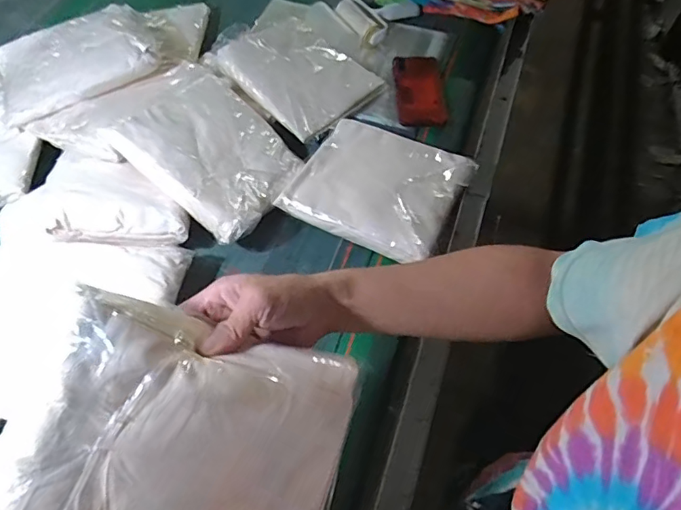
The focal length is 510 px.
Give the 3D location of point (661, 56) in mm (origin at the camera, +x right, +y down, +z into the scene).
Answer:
(1392, -863, 2120)

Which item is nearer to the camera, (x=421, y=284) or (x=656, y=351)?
(x=656, y=351)

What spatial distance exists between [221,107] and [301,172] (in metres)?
0.152

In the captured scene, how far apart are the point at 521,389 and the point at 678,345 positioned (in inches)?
39.62

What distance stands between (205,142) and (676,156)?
1.782 meters

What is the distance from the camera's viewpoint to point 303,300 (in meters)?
0.418

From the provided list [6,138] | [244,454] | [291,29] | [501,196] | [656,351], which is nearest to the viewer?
[656,351]

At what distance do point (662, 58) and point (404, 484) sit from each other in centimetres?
231.6

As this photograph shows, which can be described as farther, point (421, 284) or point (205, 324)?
point (421, 284)

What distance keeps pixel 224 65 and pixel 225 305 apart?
0.524 m

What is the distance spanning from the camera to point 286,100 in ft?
2.538

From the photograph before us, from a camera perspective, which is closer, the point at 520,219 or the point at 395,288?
the point at 395,288

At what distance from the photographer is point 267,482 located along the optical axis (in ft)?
1.253

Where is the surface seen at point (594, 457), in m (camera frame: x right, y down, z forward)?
(0.175, 0.139, 0.348)

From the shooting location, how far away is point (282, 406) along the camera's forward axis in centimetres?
39.1

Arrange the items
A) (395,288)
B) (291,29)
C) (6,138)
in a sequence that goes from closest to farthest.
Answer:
1. (395,288)
2. (6,138)
3. (291,29)

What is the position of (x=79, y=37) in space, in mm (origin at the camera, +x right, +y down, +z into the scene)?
(-413, -346, 799)

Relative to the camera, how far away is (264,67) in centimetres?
78.9

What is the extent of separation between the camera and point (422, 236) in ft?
2.152

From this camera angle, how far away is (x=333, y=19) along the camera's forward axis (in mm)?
883

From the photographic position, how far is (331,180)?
2.323 feet

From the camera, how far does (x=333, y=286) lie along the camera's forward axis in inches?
16.86

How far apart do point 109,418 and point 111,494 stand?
0.156ft
